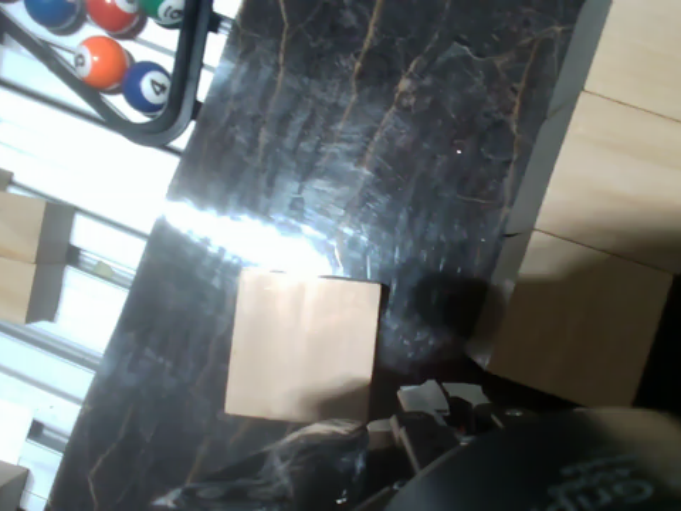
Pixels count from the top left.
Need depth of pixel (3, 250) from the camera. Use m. Roughly 0.299 m.
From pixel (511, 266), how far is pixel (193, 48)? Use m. Roughly 0.188 m.
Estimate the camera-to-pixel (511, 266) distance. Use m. Roughly 0.280 m.
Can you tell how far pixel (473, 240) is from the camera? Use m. Roughly 0.318 m.
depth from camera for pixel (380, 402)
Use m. Roughly 0.318 m.
